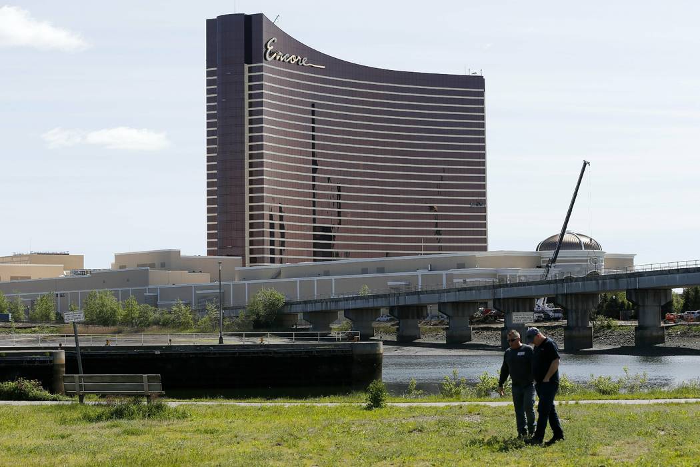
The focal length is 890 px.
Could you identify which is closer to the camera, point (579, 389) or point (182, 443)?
point (182, 443)

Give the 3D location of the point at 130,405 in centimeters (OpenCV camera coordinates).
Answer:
(-599, 468, 2414)

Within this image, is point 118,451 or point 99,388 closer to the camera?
point 118,451

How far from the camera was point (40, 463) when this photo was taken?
672 inches

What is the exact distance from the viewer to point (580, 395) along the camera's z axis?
95.0 ft

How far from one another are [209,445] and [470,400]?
37.4 ft

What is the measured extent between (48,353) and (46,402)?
23.1m

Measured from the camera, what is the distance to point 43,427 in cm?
2217

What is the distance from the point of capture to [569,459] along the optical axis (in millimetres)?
15836

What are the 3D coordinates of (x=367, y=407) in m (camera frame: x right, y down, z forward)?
(0.50, 4.90, 24.91)

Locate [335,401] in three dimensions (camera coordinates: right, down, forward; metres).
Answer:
(-0.48, 5.58, 29.36)

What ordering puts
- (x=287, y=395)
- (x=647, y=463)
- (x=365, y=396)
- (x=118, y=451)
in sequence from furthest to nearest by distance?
(x=287, y=395), (x=365, y=396), (x=118, y=451), (x=647, y=463)

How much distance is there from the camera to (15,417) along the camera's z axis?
957 inches

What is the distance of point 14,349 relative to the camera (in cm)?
5616

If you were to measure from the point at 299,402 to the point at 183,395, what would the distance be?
22238 millimetres

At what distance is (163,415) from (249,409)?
2912mm

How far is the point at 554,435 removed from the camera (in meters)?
17.6

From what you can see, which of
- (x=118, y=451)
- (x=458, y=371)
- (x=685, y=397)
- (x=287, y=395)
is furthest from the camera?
(x=458, y=371)

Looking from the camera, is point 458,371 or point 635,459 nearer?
point 635,459

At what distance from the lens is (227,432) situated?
20500mm

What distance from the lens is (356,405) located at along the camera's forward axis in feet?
87.0

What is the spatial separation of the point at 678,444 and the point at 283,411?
37.2ft

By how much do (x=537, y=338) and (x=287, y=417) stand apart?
8.17 m
